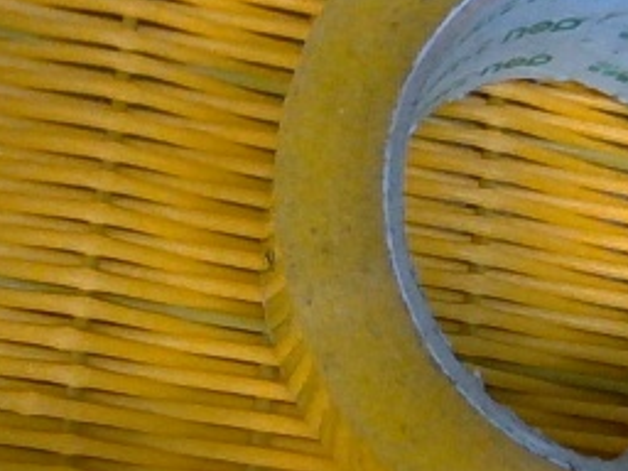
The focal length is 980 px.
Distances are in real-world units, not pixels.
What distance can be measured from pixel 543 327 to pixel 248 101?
0.225 ft

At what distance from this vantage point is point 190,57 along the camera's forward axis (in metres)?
0.187

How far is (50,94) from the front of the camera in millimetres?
183

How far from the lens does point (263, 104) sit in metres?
0.188

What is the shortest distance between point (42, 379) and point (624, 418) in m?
0.105

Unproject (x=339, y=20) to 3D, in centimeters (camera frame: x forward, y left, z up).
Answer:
(14.1, -0.4, 2.9)

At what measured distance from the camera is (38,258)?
17.5cm

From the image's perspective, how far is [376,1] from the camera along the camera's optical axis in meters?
0.142

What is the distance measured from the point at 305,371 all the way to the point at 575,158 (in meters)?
0.080

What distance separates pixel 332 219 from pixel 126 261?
57 mm

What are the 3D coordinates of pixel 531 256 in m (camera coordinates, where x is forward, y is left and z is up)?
(0.186, -0.042, -0.004)

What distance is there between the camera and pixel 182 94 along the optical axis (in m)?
0.186

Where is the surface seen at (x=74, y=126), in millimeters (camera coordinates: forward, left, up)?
(182, 41, 18)

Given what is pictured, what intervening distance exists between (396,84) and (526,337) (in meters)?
0.065

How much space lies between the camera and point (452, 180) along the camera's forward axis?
188 mm

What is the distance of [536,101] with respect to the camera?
0.193 meters

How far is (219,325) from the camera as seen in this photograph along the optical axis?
0.177 m

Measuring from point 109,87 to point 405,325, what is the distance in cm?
8.0
